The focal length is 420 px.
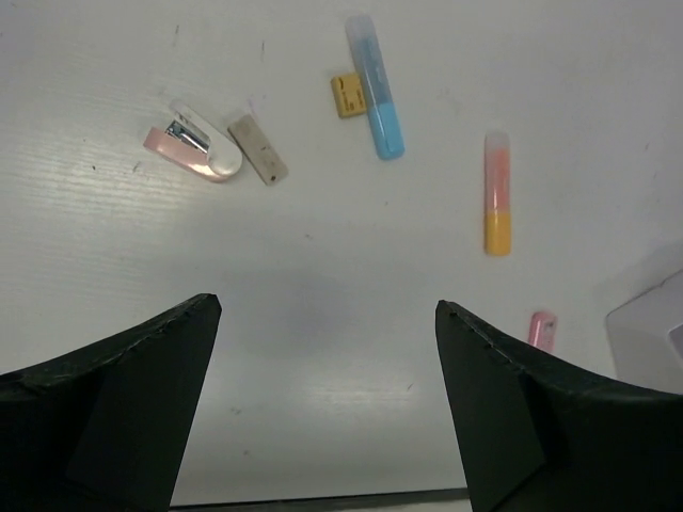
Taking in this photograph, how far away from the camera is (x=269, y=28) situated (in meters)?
0.329

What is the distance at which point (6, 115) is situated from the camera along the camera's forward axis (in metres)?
0.281

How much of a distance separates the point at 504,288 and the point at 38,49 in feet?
1.433

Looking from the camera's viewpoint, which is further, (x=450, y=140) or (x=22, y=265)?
(x=450, y=140)

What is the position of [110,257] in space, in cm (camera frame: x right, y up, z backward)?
(-17.2, 0.2, -31.1)

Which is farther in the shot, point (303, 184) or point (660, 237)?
point (660, 237)

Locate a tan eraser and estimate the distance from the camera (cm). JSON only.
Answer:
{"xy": [345, 96], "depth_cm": 34.3}

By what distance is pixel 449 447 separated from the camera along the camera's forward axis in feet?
1.411

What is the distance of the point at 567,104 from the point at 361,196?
0.249 meters

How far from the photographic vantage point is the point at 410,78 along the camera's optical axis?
37.2 cm

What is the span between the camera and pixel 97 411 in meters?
0.078

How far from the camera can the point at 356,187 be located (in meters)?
0.367

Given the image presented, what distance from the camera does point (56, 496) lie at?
7.1cm

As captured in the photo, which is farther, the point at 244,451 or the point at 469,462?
the point at 244,451

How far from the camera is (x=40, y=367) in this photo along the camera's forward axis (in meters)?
0.084

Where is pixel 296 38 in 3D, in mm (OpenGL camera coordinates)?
(-37, 179, -337)

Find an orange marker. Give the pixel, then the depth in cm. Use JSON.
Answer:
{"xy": [496, 194], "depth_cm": 39.8}

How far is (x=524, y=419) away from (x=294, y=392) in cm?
31.4

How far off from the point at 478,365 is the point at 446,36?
364mm

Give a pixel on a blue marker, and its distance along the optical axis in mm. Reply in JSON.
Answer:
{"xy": [376, 90], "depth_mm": 350}

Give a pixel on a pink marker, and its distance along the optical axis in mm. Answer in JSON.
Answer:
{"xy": [540, 329], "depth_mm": 446}
